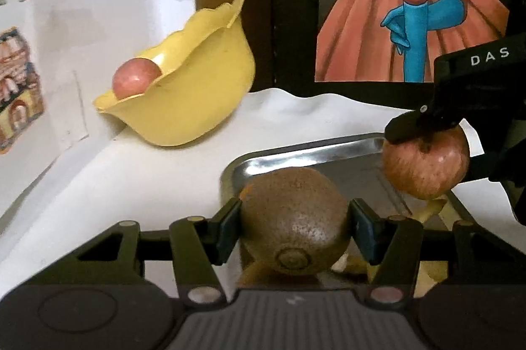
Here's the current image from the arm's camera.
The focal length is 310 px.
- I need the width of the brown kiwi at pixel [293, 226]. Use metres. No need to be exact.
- about 0.05 m
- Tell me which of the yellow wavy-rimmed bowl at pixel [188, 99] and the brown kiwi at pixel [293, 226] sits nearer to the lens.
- the brown kiwi
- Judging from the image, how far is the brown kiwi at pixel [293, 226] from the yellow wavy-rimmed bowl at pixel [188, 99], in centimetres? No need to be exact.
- about 21 cm
